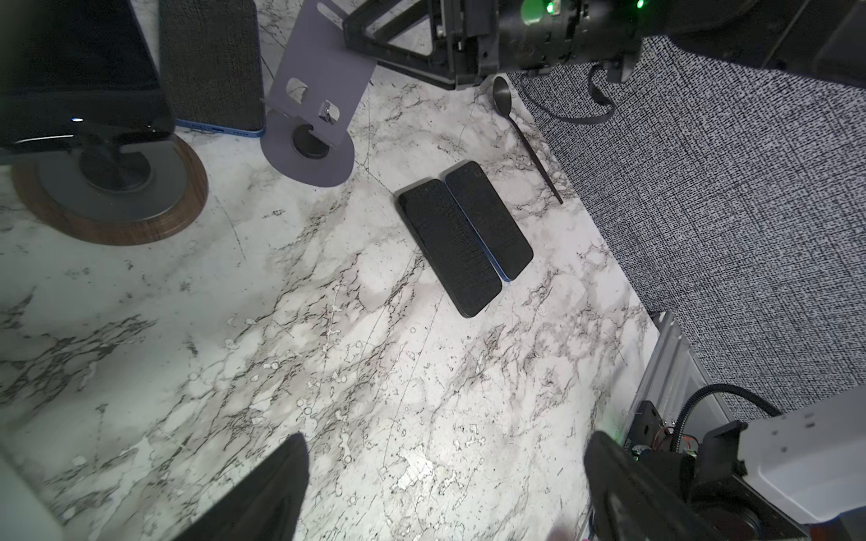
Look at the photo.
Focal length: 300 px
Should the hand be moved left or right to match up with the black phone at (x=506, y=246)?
right

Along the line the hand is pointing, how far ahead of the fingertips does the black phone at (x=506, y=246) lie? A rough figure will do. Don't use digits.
two hundred ninety-nine millimetres

